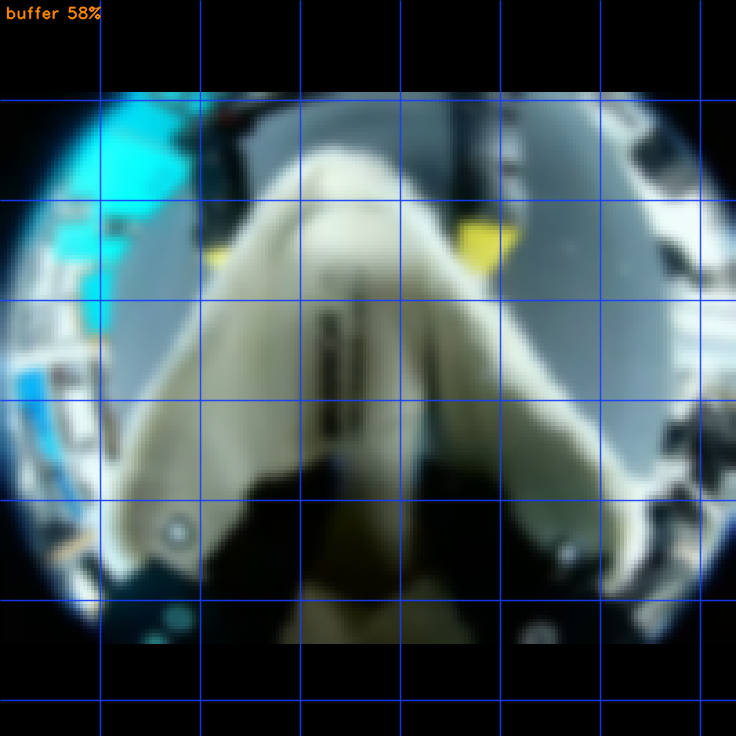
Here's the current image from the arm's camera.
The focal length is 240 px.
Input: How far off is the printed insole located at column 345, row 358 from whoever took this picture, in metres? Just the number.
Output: 0.096
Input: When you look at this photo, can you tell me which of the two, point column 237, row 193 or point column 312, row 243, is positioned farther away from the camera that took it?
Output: point column 312, row 243
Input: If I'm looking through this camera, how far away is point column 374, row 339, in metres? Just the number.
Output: 0.095
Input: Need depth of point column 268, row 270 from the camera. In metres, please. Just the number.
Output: 0.088
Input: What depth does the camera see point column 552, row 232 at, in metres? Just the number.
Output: 0.084
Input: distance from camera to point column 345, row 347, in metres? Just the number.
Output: 0.096
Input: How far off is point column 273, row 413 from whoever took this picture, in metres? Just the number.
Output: 0.097
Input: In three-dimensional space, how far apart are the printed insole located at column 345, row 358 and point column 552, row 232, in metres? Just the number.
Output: 0.124
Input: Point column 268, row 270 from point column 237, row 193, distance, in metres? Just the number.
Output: 0.037
